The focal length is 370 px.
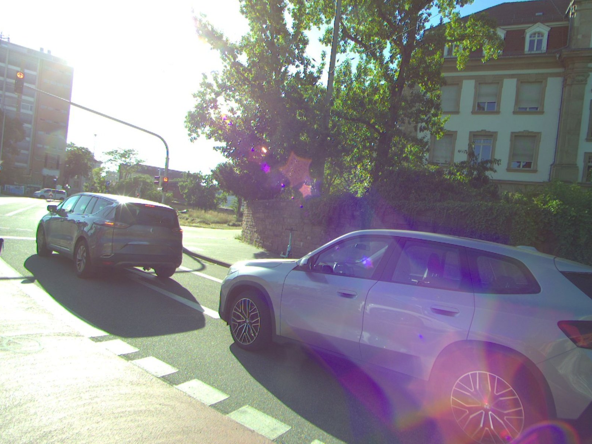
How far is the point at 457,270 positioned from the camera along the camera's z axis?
322cm

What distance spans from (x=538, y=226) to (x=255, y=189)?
1434cm

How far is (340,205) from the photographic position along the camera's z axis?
42.6ft

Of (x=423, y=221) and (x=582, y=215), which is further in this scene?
(x=423, y=221)

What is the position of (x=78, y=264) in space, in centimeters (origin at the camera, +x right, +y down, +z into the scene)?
(-432, 82, 756)

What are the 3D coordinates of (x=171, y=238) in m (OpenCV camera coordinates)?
(-2.60, 0.34, 7.84)

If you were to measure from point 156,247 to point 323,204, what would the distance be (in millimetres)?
7230

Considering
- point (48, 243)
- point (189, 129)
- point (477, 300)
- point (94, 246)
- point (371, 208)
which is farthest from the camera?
point (189, 129)

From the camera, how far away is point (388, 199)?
38.2ft

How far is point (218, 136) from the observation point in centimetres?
1948

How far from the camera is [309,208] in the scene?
14241mm

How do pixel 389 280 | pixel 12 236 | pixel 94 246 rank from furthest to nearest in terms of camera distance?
pixel 12 236 > pixel 94 246 > pixel 389 280

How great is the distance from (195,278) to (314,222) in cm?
617

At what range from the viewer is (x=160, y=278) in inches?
336

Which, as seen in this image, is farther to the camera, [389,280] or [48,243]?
[48,243]

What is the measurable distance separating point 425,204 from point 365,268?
613cm

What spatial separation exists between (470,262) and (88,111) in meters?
18.8

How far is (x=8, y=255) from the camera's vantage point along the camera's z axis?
29.3 ft

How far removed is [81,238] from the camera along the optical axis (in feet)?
25.2

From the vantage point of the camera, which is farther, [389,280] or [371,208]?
[371,208]

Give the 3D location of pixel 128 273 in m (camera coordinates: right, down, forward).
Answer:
(-3.81, 1.14, 8.59)

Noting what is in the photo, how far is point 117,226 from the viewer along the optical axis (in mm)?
7125

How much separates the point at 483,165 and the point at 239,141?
12943 mm
